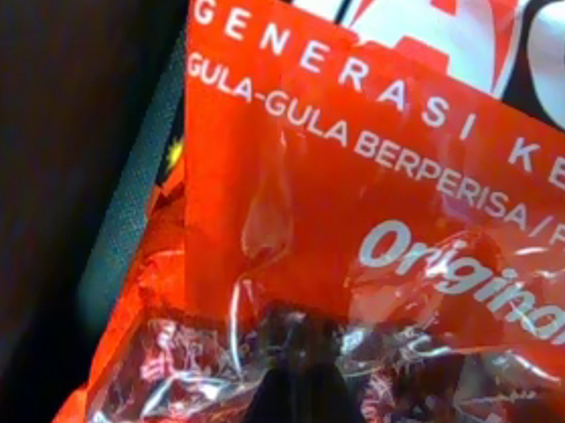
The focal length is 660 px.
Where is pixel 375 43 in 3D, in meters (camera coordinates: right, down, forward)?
(0.011, -0.020, 0.076)

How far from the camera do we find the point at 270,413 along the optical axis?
0.260 feet

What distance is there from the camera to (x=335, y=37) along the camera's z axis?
0.08 m

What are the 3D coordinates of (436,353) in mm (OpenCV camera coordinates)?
(21, 19, 90)

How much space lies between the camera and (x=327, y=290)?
86 mm

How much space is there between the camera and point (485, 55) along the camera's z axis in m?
0.08

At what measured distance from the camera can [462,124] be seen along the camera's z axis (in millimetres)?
78

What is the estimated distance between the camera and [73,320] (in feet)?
0.45

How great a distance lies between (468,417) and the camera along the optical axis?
0.09m

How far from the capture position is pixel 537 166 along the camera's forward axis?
0.08 m

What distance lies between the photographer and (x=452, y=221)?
82 mm
